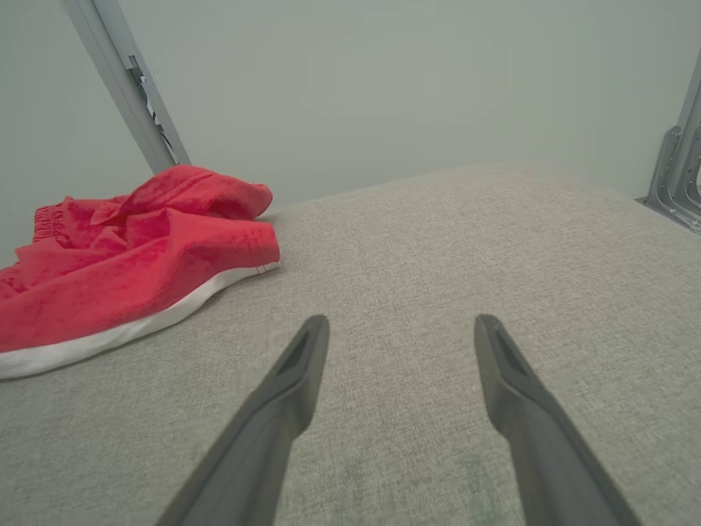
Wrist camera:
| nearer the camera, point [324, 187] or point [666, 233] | Point [666, 233]. |
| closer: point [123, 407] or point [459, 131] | Point [123, 407]. |
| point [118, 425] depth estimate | 6.8 in. |
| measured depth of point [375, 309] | 8.2 in. |
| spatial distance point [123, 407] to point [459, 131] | 25.8 in. |
